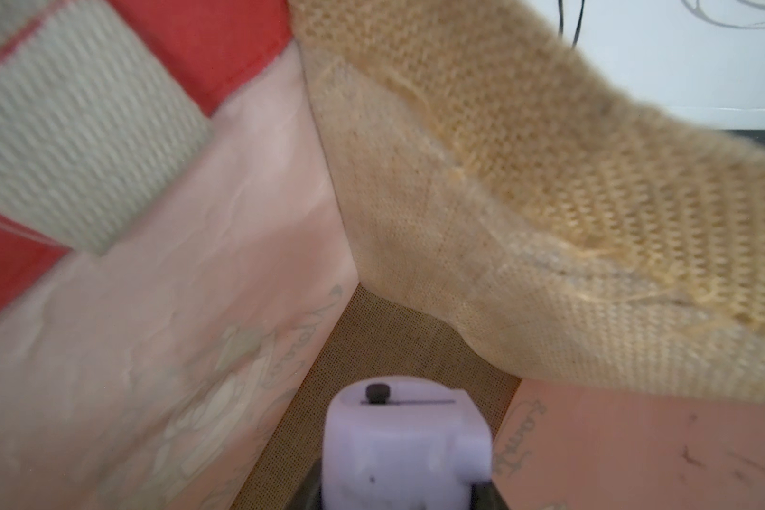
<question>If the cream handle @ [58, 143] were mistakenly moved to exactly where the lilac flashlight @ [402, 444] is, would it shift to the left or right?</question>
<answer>Right.</answer>
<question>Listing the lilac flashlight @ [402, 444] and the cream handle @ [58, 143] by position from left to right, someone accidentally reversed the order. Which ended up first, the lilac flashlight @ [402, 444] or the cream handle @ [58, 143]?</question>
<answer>The lilac flashlight.</answer>
